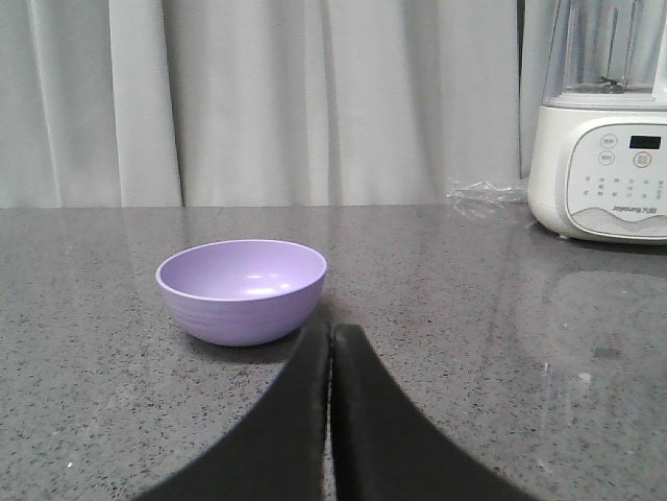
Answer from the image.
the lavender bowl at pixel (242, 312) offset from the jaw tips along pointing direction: 8 inches
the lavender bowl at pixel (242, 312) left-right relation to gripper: left
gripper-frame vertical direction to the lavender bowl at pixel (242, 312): down
